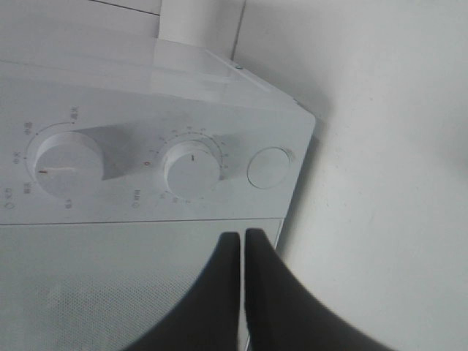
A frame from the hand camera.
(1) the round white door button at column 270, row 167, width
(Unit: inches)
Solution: 1.4 inches
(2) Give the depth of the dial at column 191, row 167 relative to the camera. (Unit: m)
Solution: 0.236 metres
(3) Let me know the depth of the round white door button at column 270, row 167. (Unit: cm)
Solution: 27.6 centimetres
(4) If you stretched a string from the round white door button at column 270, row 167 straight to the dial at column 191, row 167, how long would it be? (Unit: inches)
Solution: 2.7 inches
